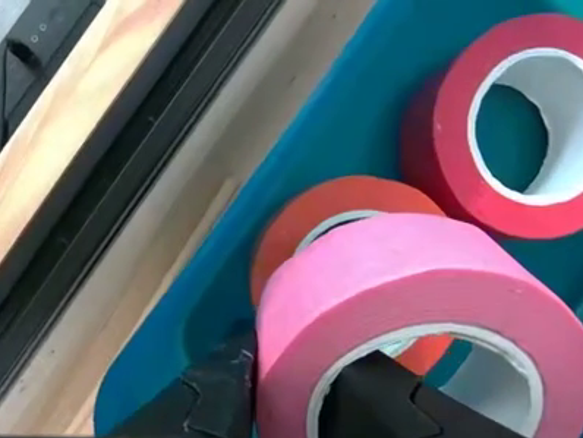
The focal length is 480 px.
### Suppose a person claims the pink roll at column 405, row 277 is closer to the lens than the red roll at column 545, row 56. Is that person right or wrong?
right

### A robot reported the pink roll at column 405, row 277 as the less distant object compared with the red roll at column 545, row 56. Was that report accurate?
yes

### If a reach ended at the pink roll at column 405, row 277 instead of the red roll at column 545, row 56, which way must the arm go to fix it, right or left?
right

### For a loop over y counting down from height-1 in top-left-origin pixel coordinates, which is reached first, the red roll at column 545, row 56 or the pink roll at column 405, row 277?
the pink roll

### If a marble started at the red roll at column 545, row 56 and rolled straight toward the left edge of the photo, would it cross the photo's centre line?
yes

